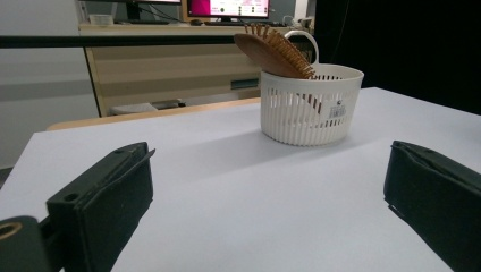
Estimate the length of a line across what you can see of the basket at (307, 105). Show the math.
Actual span ≈ 14.4 cm
Edges: (261, 78), (355, 104)
Span in the image = √((355 − 261)² + (104 − 78)²) = 98 px
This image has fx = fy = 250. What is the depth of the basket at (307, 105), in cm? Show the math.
Depth = focal length × actual span ÷ span in the image = 250 × 14.4 ÷ 98 = 36.7 cm
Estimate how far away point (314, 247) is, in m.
0.205
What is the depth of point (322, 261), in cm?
19.2
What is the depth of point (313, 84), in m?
0.318
